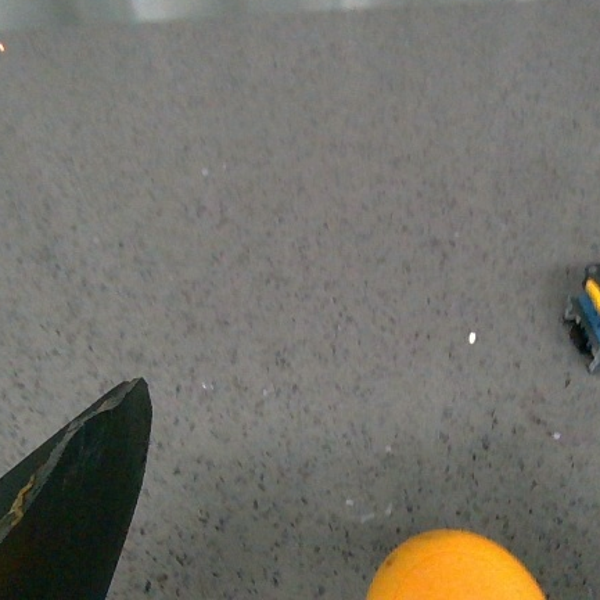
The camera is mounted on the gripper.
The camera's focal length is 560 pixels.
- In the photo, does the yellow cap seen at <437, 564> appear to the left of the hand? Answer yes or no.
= No
